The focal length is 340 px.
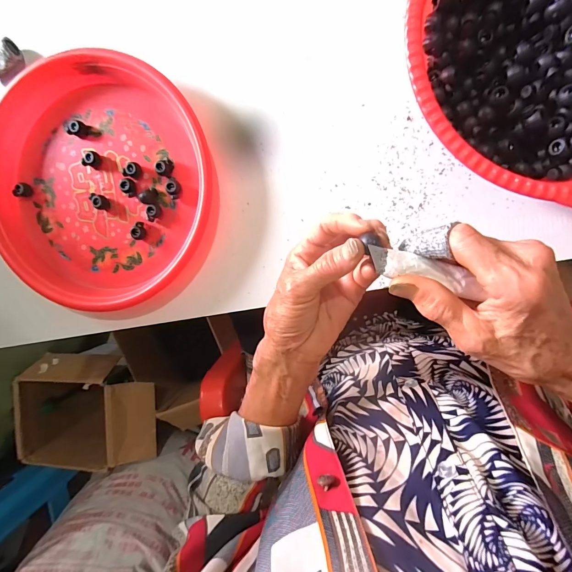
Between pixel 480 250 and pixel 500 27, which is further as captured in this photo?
pixel 500 27

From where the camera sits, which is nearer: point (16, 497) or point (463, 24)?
point (463, 24)

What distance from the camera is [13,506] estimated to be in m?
0.776

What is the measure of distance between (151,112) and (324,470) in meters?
0.374

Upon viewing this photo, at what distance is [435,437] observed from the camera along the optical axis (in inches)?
9.99

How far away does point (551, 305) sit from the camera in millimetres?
186

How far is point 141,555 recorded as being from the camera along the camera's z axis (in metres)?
0.533

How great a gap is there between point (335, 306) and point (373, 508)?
5.52 inches

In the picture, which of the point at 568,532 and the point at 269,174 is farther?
the point at 269,174

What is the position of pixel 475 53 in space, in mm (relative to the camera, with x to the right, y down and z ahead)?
(147, -181, 263)

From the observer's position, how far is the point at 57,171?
0.376 meters

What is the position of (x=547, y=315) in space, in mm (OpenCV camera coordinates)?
(145, 16, 188)

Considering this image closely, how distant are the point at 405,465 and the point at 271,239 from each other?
0.231m

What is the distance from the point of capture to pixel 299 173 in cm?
34.3

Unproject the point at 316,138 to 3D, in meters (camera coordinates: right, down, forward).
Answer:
(0.031, -0.147, 0.337)

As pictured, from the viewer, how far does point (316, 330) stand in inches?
10.79

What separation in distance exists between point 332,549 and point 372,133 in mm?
333

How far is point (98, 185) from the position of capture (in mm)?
369

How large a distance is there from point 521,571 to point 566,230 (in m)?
0.289

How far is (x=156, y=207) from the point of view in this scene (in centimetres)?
35.9

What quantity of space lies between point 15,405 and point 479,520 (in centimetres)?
83.3

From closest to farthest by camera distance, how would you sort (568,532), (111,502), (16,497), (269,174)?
(568,532) → (269,174) → (111,502) → (16,497)

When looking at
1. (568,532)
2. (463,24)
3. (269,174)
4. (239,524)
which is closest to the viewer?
(568,532)
